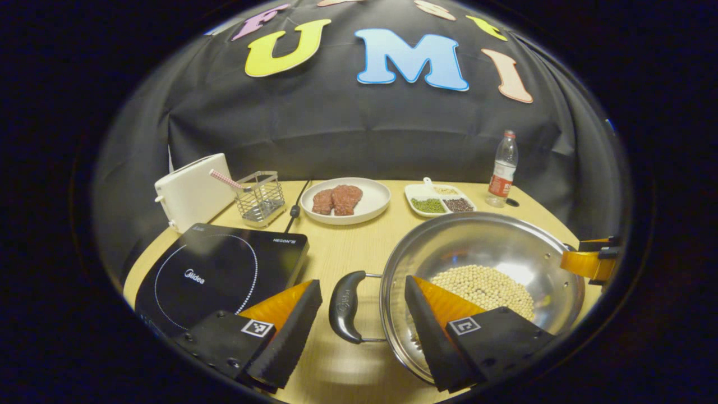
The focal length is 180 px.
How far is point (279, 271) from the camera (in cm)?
20.1
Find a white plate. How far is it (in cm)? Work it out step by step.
Position in the image: (372, 203)
Endpoints: (300, 201), (388, 201)
Apparent size = 388 - 300 = 88 px
Actual size ≈ 22.9 cm
Distance = focal length * actual size / apparent size = 180 * 22.9 / 88 = 46.8 cm
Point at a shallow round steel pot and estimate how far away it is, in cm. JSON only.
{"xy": [484, 239], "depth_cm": 23.8}
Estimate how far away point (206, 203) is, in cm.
38.2
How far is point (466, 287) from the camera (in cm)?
19.9
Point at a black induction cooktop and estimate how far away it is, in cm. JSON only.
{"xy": [225, 267], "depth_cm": 19.2}
